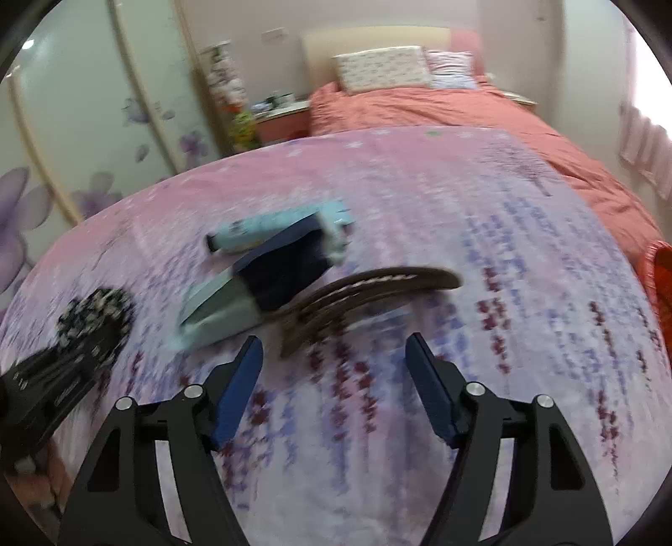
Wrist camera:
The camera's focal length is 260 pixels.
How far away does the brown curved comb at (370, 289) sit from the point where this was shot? Around 14cm.
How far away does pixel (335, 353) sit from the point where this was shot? Around 13cm.
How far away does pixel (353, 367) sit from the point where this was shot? Around 13cm.
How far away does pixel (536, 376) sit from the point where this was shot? Around 10cm.
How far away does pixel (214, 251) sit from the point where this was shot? Around 19cm.
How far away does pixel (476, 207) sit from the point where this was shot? Around 19cm.
